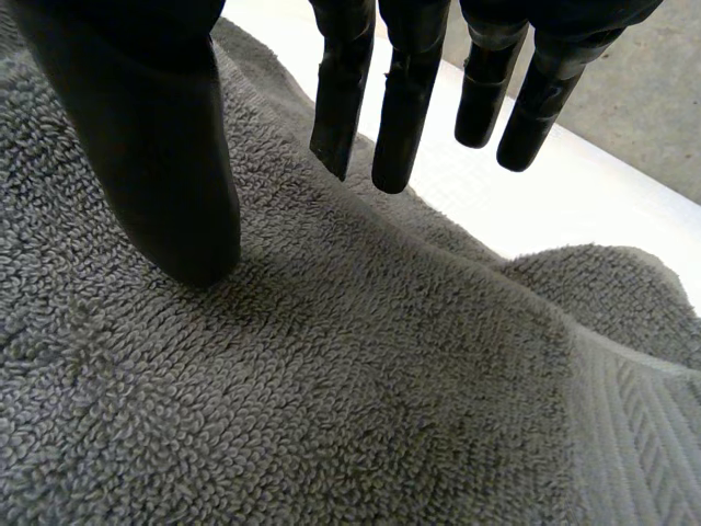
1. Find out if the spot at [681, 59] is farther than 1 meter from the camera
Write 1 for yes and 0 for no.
0
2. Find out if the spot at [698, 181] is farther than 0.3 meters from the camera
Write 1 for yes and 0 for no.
1
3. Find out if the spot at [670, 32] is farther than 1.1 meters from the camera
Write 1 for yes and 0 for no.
0
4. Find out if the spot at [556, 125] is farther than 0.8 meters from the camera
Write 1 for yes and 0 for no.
0
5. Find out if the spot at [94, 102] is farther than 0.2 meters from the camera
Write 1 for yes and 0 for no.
0
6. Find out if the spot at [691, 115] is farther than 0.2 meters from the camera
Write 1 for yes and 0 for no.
1
